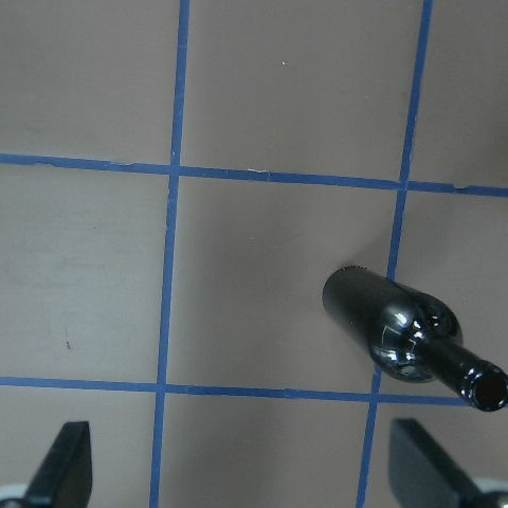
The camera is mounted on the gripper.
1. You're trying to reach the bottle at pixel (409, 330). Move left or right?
right
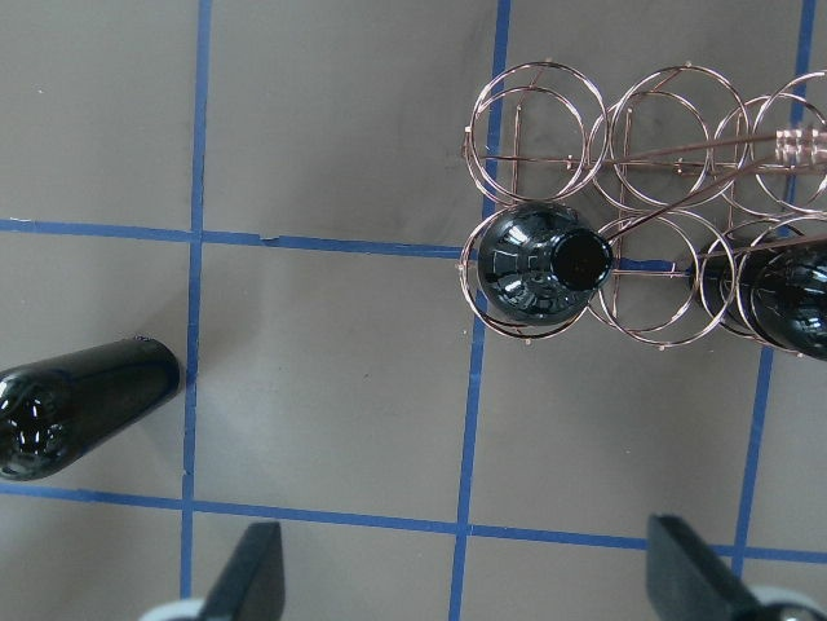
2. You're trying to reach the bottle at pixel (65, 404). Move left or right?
left
